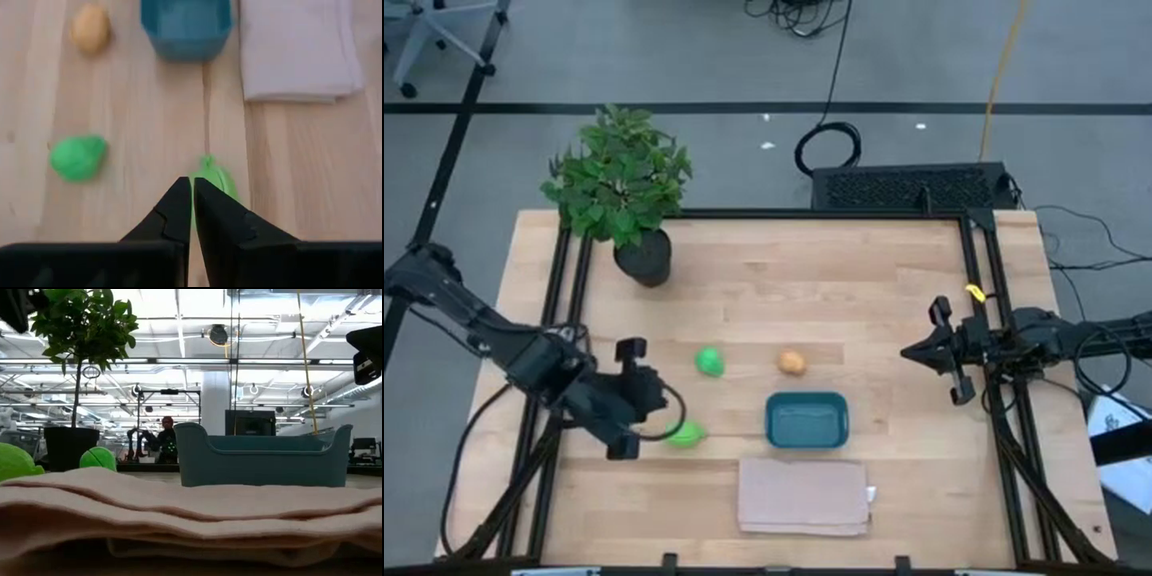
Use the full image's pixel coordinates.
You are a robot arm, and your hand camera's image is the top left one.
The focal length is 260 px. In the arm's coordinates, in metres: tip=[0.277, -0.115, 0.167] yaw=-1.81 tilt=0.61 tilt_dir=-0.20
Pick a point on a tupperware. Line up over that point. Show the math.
Tupperware: at (186, 28)
Going straight down, the gripper lands at: (185, 205)
Error right in the image: about 0.005 m
Error up in the image: about 0.216 m
Image right, in the arm's axes = (cos(yaw), sin(yaw)) = (cos(-1.81), sin(-1.81)) = (-0.237, -0.972)
Image up, in the arm's axes = (-sin(yaw), cos(yaw)) = (0.972, -0.237)
Move = error right * image right + error up * image up = 0.005 * (-0.237, -0.972) + 0.216 * (0.972, -0.237) = (0.209, -0.056) m
Target = tip + move = (0.277, -0.115) + (0.209, -0.056) = (0.486, -0.171) m
Distance to move = sqrt(0.209^2 + (-0.056)^2) = 0.216 m
Lined up to begin with (within 0.02 m)? 0.216 >= 0.02, so no
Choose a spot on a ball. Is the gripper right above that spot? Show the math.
Ball: at (78, 156)
Going straight down, the gripper lands at: (185, 205)
Error right in the image: about -0.108 m
Error up in the image: about 0.048 m
Image right, in the arm's axes = (cos(yaw), sin(yaw)) = (cos(-1.81), sin(-1.81)) = (-0.237, -0.972)
Image up, in the arm's axes = (-sin(yaw), cos(yaw)) = (0.972, -0.237)
Move = error right * image right + error up * image up = -0.108 * (-0.237, -0.972) + 0.048 * (0.972, -0.237) = (0.072, 0.094) m
Target = tip + move = (0.277, -0.115) + (0.072, 0.094) = (0.349, -0.021) m
Distance to move = sqrt(0.072^2 + 0.094^2) = 0.118 m
Lined up (within 0.02 m)? 0.118 >= 0.02, so no
